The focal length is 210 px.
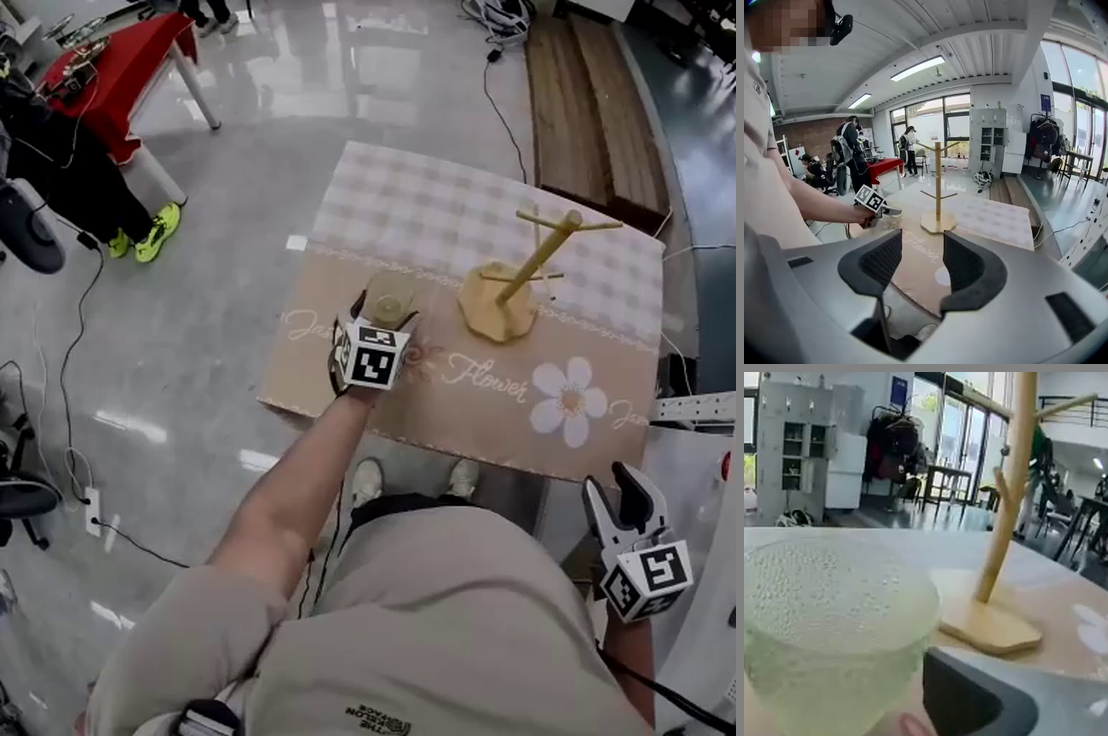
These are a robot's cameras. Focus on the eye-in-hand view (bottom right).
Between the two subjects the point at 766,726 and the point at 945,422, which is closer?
the point at 766,726

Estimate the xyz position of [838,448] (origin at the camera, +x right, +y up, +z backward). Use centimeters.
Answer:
(-104.3, 139.7, -244.0)

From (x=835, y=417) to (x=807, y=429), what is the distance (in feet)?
1.663

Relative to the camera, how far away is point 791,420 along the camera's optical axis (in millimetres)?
1978

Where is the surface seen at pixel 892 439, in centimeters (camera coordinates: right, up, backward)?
(-38.2, 161.4, -282.8)

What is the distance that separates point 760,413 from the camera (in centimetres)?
168.6

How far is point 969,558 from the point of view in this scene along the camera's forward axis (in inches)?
17.07

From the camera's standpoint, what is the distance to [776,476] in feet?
6.877

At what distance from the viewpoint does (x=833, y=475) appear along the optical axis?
2537mm

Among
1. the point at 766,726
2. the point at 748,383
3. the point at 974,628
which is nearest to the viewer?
the point at 766,726

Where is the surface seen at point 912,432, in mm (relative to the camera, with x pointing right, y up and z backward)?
(-98, 1726, -2895)

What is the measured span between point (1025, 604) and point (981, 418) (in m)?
5.621

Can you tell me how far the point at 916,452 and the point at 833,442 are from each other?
149.0 cm

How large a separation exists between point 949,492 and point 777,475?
3.000m

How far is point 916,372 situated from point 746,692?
4.805 metres

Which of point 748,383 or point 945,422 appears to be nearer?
point 748,383

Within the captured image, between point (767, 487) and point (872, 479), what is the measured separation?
162.9cm

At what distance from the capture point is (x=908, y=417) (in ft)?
9.546

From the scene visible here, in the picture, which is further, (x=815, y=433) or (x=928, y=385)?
(x=928, y=385)

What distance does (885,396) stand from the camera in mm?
3033

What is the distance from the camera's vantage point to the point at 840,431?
2386 millimetres

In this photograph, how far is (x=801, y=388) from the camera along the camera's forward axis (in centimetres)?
190.1

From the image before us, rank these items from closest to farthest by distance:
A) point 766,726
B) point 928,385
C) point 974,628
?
point 766,726, point 974,628, point 928,385
